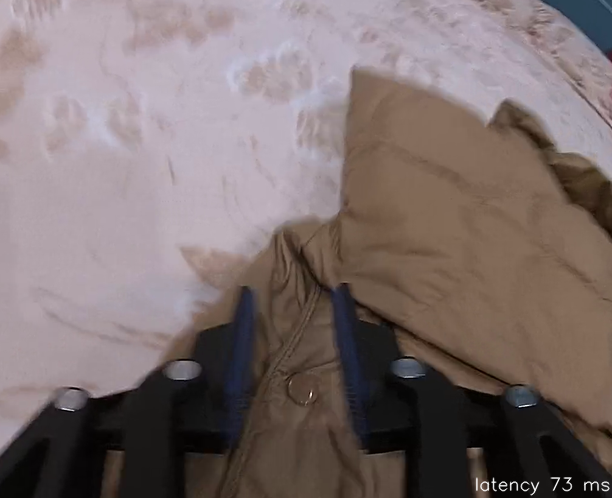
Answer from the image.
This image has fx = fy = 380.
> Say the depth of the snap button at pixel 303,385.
Approximately 13.1 centimetres.
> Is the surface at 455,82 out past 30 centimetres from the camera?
Yes.
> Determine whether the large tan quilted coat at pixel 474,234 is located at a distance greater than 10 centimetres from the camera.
Yes.
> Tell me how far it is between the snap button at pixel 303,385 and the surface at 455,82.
Approximately 41.1 centimetres.
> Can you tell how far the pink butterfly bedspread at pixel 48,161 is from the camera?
Approximately 15.5 centimetres.
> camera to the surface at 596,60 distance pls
Approximately 85.9 centimetres.
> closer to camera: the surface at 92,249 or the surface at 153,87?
The surface at 92,249.
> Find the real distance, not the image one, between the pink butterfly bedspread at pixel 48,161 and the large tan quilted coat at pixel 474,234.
Approximately 21.3 centimetres.
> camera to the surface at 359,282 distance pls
Approximately 15.2 centimetres.
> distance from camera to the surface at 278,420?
Approximately 12.1 centimetres.
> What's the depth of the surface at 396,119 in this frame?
Approximately 20.1 centimetres.
